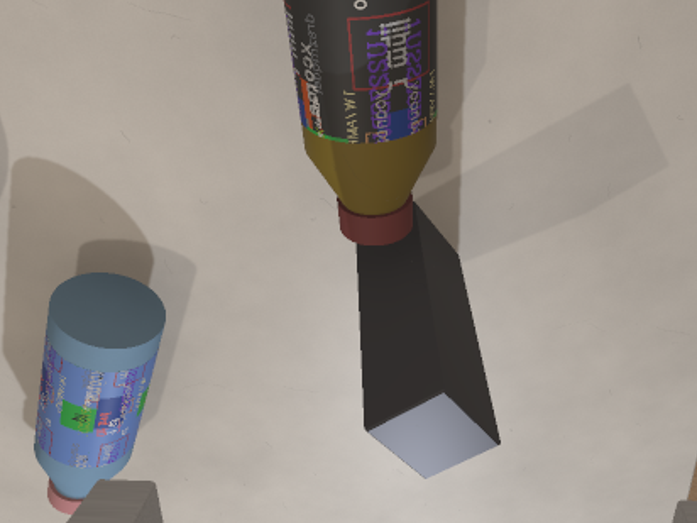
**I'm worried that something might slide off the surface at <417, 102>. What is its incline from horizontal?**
41 degrees

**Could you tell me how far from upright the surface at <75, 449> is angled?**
87 degrees

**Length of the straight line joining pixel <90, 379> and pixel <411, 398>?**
155 mm

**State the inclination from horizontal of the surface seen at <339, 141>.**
26 degrees

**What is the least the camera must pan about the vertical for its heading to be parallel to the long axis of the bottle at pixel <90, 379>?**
21 degrees

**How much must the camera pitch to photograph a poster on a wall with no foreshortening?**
53 degrees

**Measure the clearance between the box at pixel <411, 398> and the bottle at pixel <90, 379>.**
91 mm

